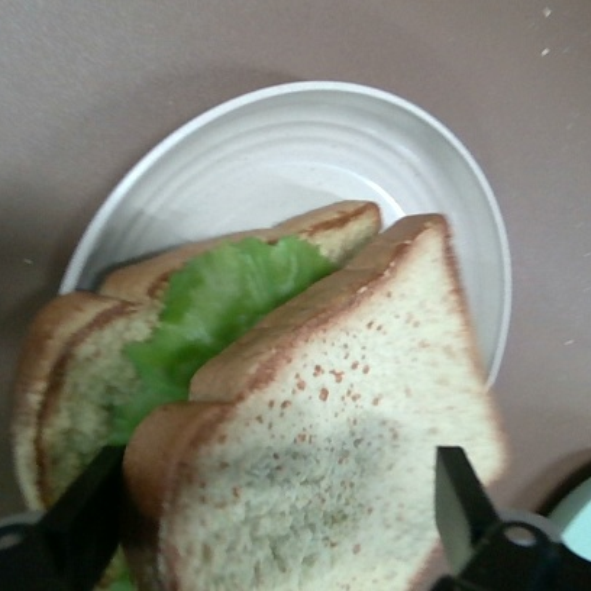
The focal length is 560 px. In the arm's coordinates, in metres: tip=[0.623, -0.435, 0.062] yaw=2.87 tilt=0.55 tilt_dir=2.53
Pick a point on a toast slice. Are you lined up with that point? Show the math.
Toast slice: pixel (287, 478)
Where the gripper would land: (284, 462)
Offset right in the image: about -0.005 m
Offset up in the image: about 0.005 m (measured in the arm's xy plane; from this camera angle, the point appears below the landing spot)
Image right, in the arm's axes = (cos(yaw), sin(yaw)) = (cos(2.87), sin(2.87)) = (-0.963, 0.268)
Image up, in the arm's axes = (-sin(yaw), cos(yaw)) = (-0.268, -0.963)
Move = offset right * image right + offset up * image up = -0.005 * (-0.963, 0.268) + 0.005 * (-0.268, -0.963) = (0.003, -0.006) m
Target = tip + move = (0.623, -0.435) + (0.003, -0.006) = (0.626, -0.441) m
Length of the move = sqrt(0.003^2 + (-0.006)^2) = 0.007 m
Lined up (within 0.02 m)? 0.007 < 0.02, so yes
